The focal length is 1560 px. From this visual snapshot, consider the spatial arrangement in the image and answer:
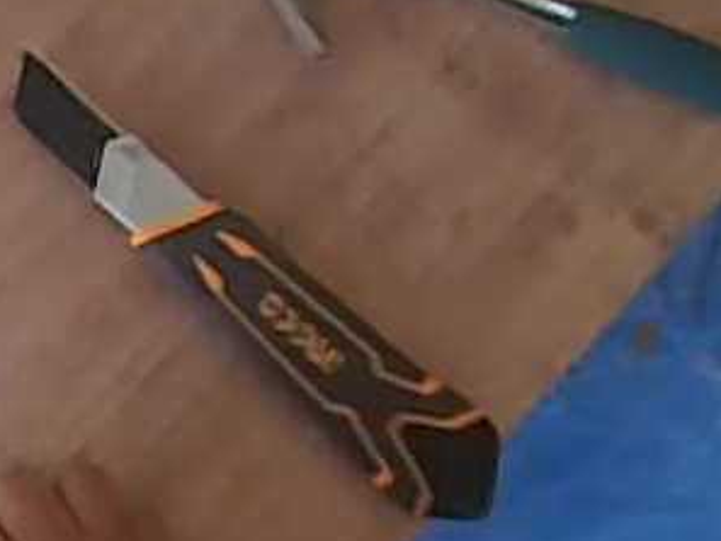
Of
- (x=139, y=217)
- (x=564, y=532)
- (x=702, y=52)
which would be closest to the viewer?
(x=139, y=217)

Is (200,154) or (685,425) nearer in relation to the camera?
(200,154)

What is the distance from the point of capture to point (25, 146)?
0.585 metres

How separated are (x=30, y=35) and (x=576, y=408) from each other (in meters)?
0.743

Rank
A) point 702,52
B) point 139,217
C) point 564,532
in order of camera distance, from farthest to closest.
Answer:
point 564,532 → point 702,52 → point 139,217

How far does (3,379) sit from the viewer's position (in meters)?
0.579

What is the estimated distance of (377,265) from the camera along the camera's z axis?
60.9 centimetres

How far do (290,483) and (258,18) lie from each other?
0.180 m

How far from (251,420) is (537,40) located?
0.616ft

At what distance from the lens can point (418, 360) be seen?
24.00 inches

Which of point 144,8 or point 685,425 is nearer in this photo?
point 144,8

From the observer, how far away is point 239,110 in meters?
0.606

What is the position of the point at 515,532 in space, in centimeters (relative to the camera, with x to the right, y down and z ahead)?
(12.2, 20.6, 123.5)

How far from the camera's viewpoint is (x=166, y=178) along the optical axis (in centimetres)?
58.3

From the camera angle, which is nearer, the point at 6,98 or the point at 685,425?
the point at 6,98

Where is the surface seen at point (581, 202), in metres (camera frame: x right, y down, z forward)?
(0.087, -0.027, 0.626)

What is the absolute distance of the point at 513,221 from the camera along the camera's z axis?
24.49 inches

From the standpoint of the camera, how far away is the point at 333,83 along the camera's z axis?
60.7cm

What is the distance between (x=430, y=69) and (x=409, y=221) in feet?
0.199

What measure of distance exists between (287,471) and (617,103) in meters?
0.197

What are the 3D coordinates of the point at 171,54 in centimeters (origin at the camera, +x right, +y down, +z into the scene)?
(-7.4, -8.4, 60.4)

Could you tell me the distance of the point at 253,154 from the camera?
60.5cm

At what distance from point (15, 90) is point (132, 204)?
62 millimetres
